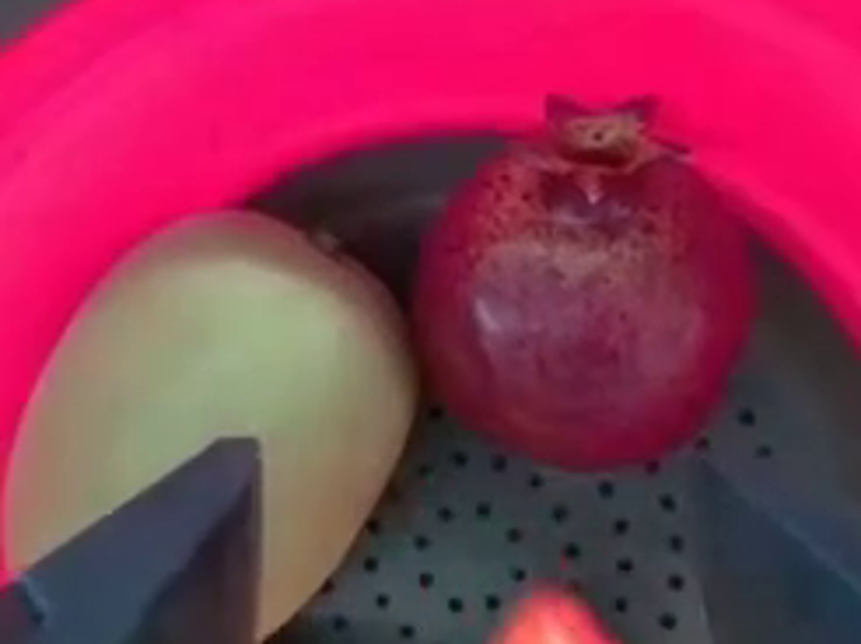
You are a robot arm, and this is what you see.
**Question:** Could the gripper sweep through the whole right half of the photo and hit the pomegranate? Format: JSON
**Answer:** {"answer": "yes"}

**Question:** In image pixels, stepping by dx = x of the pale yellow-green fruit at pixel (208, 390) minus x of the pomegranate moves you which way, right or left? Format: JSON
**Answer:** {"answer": "left"}

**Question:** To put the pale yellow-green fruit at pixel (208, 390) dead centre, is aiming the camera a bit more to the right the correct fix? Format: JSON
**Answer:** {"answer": "no"}

